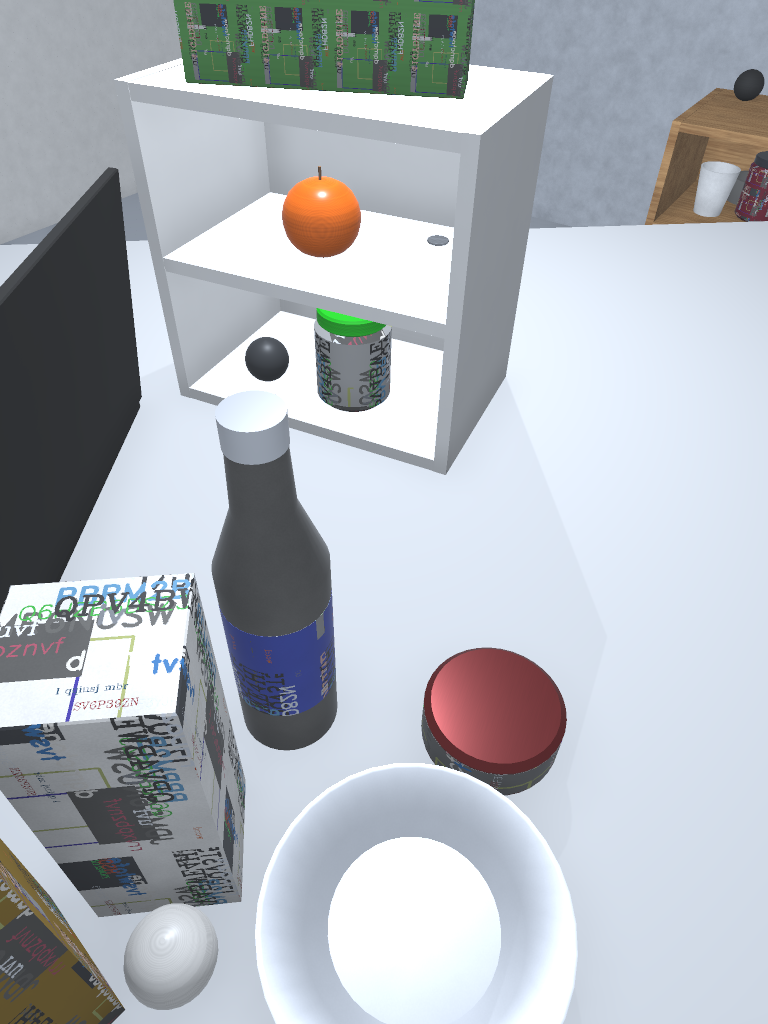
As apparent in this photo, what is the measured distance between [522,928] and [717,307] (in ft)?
2.505

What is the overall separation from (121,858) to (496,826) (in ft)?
0.633

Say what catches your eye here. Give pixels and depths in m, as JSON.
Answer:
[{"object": "ball", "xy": [267, 359], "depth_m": 0.676}, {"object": "bottle", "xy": [273, 581], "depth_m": 0.334}]

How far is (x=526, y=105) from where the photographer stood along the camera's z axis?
1.673 ft

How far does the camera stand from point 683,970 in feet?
1.157

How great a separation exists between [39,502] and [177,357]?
0.250 m

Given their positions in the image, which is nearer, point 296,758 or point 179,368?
point 296,758

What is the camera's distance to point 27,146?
312.2 cm

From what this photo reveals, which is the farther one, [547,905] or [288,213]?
[288,213]

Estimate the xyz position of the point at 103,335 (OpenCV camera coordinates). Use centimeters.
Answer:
(-22.1, -13.9, 55.8)

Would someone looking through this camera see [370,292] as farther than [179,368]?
No

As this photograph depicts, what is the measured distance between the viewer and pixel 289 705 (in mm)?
400

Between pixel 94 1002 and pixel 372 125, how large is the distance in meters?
0.504

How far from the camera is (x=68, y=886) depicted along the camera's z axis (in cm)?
37.6

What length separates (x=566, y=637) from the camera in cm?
50.0

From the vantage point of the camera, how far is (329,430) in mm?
652

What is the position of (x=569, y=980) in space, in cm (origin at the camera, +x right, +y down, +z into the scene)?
(8.6, 21.8, 33.0)

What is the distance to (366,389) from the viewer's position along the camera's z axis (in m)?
0.650
